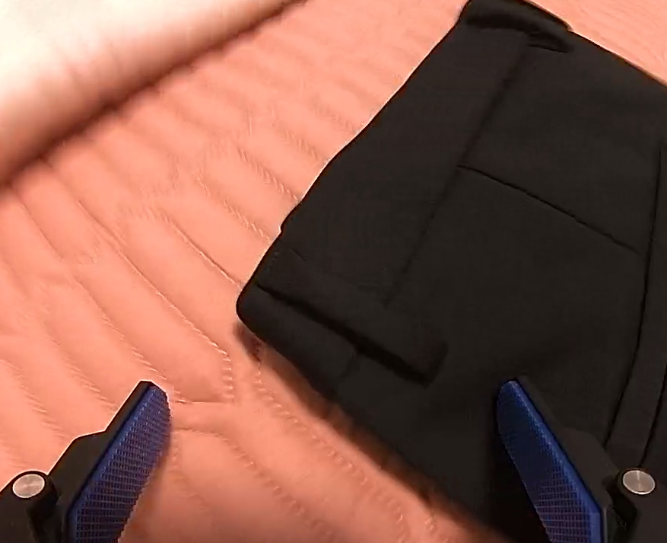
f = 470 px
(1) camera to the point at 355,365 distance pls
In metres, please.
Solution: approximately 0.114 m
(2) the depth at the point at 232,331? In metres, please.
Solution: approximately 0.128 m
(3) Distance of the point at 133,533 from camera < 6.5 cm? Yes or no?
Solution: no
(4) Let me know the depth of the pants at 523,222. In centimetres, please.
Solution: approximately 12.8 cm
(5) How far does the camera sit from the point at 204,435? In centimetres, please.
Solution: approximately 11.4 cm
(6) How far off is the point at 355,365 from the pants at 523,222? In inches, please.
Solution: approximately 2.5 in
